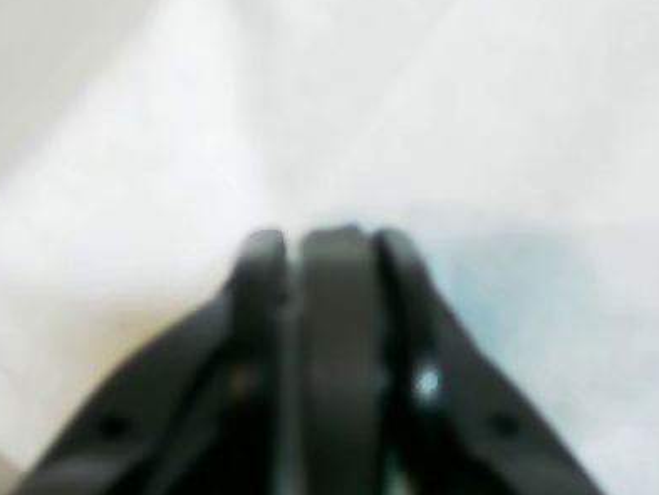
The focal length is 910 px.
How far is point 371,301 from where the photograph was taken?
104 millimetres

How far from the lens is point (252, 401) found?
0.10 metres

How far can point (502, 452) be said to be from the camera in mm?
83

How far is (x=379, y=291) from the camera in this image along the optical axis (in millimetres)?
106
